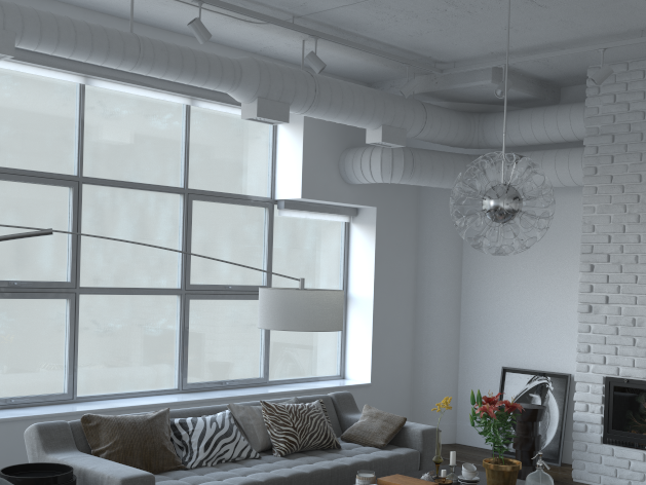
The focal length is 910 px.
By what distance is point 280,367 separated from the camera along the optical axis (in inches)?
1146

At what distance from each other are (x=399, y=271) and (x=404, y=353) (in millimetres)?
770

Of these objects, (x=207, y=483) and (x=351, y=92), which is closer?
(x=207, y=483)

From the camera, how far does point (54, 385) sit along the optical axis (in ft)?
73.3

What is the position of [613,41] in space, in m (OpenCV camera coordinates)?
(1.96, -1.35, 6.17)

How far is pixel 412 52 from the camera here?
6894 mm

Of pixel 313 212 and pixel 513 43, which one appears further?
pixel 313 212

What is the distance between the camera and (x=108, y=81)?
6.54m

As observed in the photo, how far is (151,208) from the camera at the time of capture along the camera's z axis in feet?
82.1

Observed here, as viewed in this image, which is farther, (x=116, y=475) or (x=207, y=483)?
(x=207, y=483)

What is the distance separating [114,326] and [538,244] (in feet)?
58.3

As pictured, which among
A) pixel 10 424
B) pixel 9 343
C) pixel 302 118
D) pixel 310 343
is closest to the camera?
pixel 10 424

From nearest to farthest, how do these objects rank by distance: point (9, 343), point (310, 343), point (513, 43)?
point (513, 43) → point (9, 343) → point (310, 343)

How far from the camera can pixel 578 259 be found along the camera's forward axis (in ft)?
25.2

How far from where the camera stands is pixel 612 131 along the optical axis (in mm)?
6892

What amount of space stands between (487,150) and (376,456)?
3682mm

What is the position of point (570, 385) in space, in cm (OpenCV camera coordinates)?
(211, 122, 767)

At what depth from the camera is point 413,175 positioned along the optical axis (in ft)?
24.9

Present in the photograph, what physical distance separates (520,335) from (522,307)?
0.81 feet

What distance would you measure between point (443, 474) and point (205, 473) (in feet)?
4.40

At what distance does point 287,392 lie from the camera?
24.0ft

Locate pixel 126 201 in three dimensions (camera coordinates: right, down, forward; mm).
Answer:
(-5178, -1060, 24307)

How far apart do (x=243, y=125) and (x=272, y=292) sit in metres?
23.9
